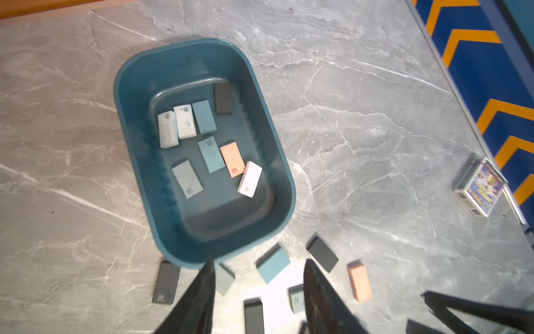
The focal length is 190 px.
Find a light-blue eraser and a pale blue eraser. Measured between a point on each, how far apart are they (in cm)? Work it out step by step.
Light-blue eraser: pixel (201, 107), depth ~ 27.7 cm
Pale blue eraser: pixel (208, 146), depth ~ 27.0 cm
Offset in the image plane ~ 5.7 cm
Depth offset = 27.7 - 27.0 = 0.7 cm
Distance = sqrt(offset in the image plane**2 + depth offset**2) = sqrt(5.7**2 + 0.7**2) = 5.7 cm
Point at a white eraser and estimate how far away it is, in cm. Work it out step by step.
Position in the image: (253, 169)
Edge pixels: (244, 195), (255, 164)
Size in the image = sqrt((255 - 244)**2 + (195 - 164)**2) = 33 px
Real size ~ 4.4 cm
Depth = focal length * real size / size in the image = 190 * 4.4 / 33 = 25.3 cm
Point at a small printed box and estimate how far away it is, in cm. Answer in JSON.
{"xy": [481, 184], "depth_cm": 33.9}
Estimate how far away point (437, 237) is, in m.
0.328
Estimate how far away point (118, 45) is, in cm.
28.4
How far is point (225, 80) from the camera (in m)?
0.295
